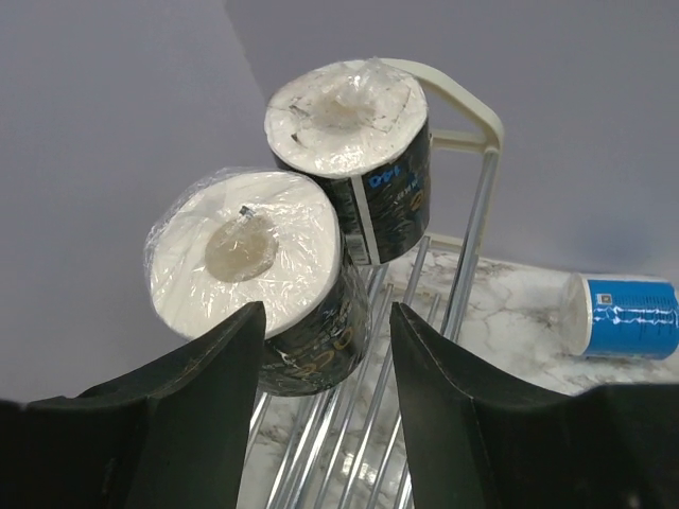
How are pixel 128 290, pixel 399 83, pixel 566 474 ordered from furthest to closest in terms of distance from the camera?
pixel 128 290 > pixel 399 83 > pixel 566 474

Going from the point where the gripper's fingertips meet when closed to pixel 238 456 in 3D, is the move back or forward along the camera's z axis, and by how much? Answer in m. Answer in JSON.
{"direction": "back", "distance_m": 0.036}

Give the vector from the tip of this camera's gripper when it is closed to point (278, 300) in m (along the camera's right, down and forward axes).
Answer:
(-0.022, 0.000, 0.036)

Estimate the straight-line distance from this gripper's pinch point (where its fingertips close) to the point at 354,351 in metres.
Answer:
0.108

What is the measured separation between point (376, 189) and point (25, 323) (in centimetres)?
26.2

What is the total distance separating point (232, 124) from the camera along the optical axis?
0.481 m

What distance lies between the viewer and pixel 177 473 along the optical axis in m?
0.072

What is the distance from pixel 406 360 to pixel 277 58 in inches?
18.02

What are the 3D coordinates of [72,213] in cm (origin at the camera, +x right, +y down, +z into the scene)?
(-20.2, -3.4, 30.9)

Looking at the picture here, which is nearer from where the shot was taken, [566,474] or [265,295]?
[566,474]

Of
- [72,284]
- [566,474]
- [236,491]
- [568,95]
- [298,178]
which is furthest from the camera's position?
[568,95]

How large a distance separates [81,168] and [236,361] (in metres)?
0.278

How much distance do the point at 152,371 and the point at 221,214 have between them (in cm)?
13.6

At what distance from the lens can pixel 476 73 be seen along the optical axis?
425 mm

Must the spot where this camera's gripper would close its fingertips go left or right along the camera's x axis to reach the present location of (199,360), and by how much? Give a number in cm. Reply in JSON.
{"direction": "left", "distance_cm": 2.5}

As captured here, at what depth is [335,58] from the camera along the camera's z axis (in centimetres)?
45.5

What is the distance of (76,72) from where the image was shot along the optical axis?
0.962 ft

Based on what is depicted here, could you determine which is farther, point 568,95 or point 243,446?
point 568,95

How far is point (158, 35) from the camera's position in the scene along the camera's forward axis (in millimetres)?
357

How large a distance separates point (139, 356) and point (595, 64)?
0.511 meters

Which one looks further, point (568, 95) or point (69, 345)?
point (568, 95)

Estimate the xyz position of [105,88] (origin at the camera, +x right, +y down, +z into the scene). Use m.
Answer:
(-0.183, -0.132, 0.317)

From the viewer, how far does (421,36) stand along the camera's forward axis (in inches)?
16.15

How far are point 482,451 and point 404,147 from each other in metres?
0.190

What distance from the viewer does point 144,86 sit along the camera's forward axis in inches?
13.85

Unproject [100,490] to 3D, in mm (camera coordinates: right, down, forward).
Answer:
(-32, 31, 55)

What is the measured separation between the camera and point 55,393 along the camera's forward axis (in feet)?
1.050
